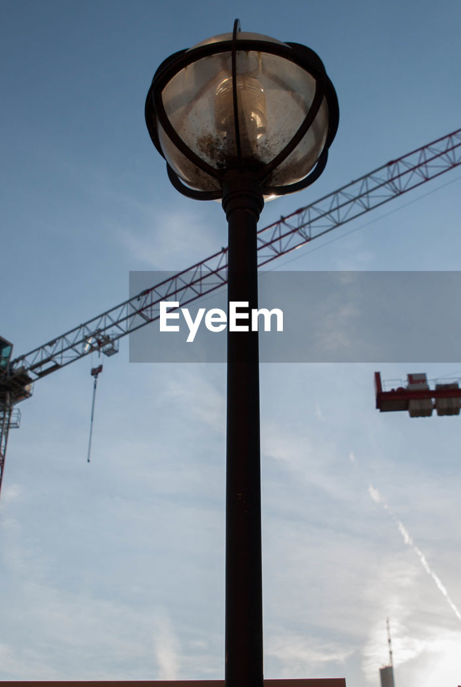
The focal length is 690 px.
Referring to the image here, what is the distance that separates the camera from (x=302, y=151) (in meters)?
2.76

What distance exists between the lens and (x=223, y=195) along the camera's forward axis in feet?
9.23

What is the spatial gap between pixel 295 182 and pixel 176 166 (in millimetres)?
505

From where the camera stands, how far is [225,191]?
2806 millimetres

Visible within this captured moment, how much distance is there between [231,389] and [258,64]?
1.26m

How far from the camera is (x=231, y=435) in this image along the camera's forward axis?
2376 millimetres

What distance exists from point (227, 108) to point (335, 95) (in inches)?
17.8

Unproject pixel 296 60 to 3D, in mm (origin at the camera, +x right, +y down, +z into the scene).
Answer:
(252, -1087, 2623)

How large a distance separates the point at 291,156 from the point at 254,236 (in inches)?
14.0

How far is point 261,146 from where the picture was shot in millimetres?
2733

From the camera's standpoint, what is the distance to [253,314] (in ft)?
8.41

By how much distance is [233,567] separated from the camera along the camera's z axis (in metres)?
2.20

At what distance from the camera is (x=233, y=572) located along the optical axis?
2.19 meters

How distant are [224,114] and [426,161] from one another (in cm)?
4674

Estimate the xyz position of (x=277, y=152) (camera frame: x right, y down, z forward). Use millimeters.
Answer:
(189, -763, 2744)

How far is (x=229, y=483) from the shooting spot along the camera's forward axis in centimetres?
232

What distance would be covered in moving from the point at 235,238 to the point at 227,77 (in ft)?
2.06

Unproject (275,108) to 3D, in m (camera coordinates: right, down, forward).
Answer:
(0.18, -0.92, 2.68)
